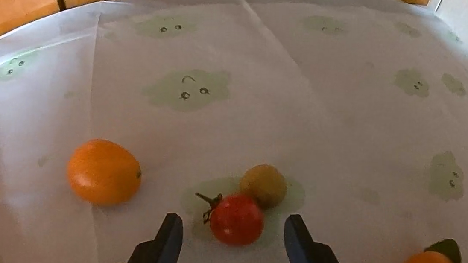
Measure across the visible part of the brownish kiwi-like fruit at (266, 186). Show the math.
Actual span ≈ 2.4 cm
Edges: (246, 171), (283, 199)
Span in the image = √((283 − 246)² + (199 − 171)²) = 46 px
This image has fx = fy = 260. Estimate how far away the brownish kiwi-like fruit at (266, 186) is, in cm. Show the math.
Depth = focal length × actual span / span in the image = 260 × 2.4 / 46 = 13.6 cm
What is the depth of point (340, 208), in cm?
14.4
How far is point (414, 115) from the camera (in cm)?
20.0
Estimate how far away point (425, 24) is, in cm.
35.6
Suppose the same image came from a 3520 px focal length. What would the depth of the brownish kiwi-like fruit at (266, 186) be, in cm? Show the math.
Depth = focal length × actual span / span in the image = 3520 × 2.4 / 46 = 183.7 cm
